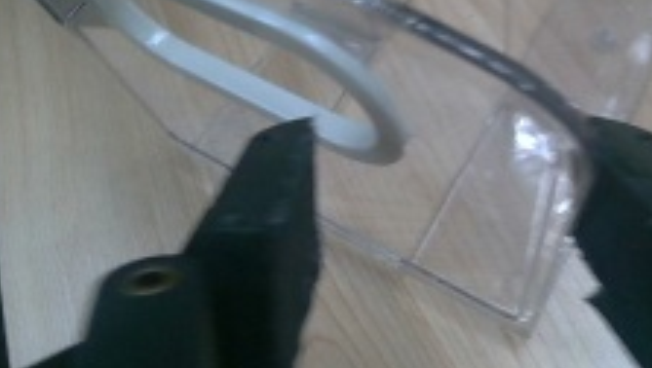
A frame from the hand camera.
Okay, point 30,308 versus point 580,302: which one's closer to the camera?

point 580,302

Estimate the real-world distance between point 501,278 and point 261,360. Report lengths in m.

0.15

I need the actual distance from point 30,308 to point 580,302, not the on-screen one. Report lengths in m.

0.19

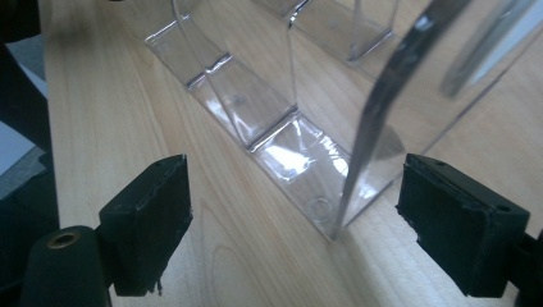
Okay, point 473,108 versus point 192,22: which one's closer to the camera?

point 473,108

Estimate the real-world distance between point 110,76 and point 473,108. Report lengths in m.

0.29

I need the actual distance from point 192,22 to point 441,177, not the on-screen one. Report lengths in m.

0.25

